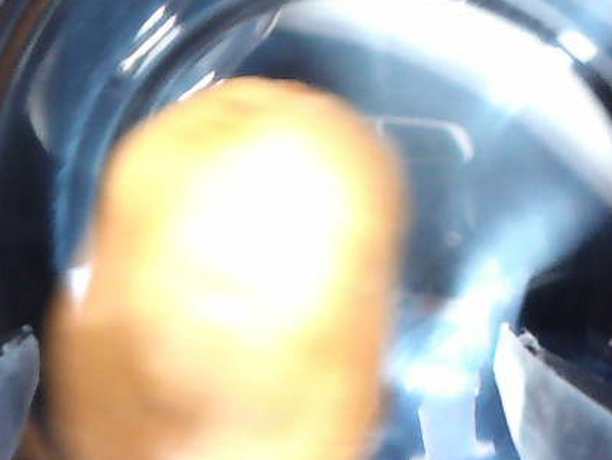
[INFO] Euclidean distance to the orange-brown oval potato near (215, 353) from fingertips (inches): 1
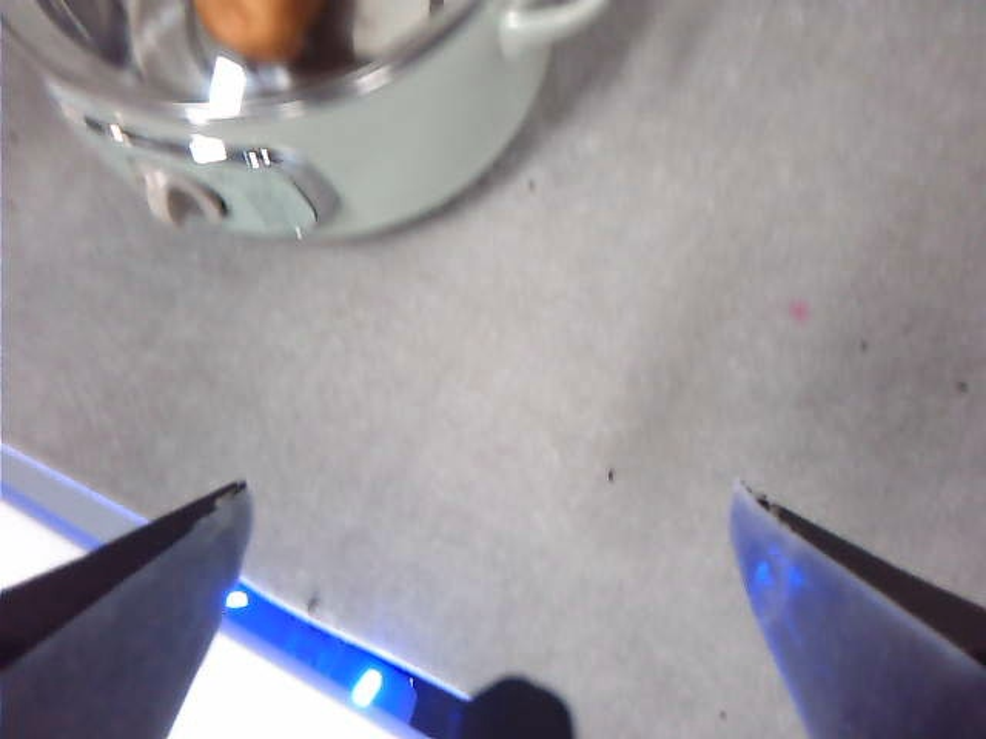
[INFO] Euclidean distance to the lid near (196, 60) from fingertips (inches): 12
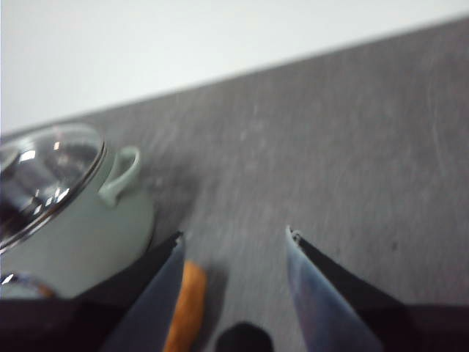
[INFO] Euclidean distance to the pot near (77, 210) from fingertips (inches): 9
